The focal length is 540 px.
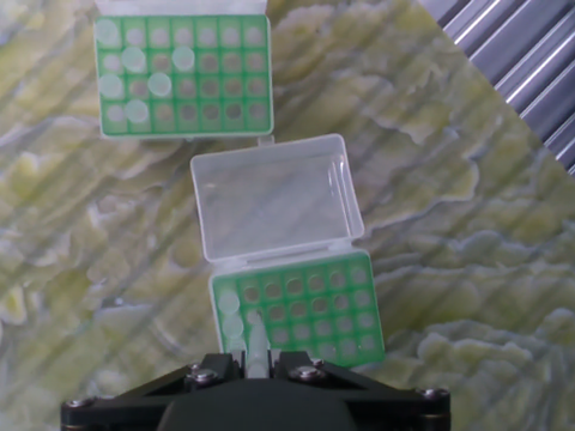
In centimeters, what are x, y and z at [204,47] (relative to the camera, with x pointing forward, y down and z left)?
(38.2, -12.0, 5.9)

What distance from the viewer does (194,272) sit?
0.533m

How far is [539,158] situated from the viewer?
1.855 feet

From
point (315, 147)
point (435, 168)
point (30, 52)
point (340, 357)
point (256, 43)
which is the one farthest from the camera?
point (435, 168)

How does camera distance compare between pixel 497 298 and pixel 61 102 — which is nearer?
pixel 61 102

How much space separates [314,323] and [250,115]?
16.4cm

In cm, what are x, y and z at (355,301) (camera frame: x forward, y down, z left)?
(41.4, 6.5, -5.1)

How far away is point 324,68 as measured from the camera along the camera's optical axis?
530mm

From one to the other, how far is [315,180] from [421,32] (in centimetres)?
17.8

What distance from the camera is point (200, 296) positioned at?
0.536m

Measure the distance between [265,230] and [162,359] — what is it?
0.541 feet

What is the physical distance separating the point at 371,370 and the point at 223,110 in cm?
32.2

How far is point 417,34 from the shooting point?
0.538m

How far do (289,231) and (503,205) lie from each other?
0.730ft

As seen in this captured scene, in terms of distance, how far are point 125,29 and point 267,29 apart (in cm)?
10.0

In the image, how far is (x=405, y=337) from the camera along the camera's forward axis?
22.25 inches

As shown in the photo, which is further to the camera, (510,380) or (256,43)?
(510,380)

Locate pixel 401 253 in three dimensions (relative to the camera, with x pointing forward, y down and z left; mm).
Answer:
(557, 38, -116)

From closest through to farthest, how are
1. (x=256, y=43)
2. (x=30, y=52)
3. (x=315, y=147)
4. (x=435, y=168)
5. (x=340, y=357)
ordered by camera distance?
1. (x=256, y=43)
2. (x=340, y=357)
3. (x=315, y=147)
4. (x=30, y=52)
5. (x=435, y=168)

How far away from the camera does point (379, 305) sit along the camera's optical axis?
558mm

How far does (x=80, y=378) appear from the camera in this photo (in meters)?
0.529

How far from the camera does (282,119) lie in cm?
52.9

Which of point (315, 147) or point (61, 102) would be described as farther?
point (61, 102)
